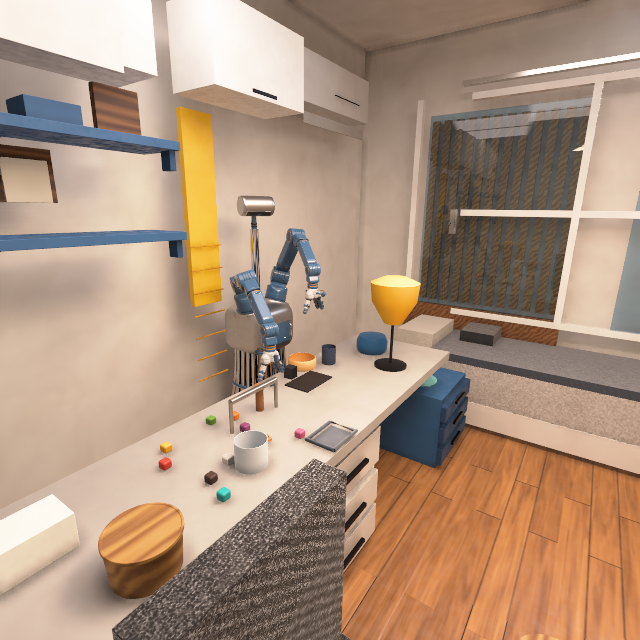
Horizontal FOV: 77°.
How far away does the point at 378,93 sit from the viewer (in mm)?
3725

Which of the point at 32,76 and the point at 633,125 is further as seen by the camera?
the point at 633,125

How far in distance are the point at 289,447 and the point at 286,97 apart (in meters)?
1.816

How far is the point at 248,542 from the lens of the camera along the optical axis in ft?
2.268

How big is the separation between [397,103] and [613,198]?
6.378ft

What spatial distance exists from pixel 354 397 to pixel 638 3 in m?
3.211

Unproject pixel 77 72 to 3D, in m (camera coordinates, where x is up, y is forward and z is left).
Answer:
(0.943, 1.523, 0.924)

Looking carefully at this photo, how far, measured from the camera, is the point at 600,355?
2982 mm

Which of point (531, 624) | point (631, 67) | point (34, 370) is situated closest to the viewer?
point (531, 624)

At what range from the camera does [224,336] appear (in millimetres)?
2819

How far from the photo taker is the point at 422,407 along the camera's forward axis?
98.75 inches

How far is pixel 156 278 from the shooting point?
2.306 meters

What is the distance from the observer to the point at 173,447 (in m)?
1.447

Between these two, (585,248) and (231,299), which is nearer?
(231,299)

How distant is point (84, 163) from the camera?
1.896 metres

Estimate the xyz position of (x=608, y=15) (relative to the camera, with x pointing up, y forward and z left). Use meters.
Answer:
(2.075, 2.722, -1.966)

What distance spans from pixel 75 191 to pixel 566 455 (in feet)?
10.862

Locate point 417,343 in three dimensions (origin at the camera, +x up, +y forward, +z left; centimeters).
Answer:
(-18.8, 320.0, -78.1)

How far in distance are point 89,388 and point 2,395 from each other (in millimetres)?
376

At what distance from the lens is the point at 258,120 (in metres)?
2.757

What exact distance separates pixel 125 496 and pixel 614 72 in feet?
11.842

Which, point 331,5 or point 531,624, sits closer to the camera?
point 531,624

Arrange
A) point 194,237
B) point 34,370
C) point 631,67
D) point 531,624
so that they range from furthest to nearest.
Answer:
point 631,67 > point 194,237 > point 34,370 > point 531,624
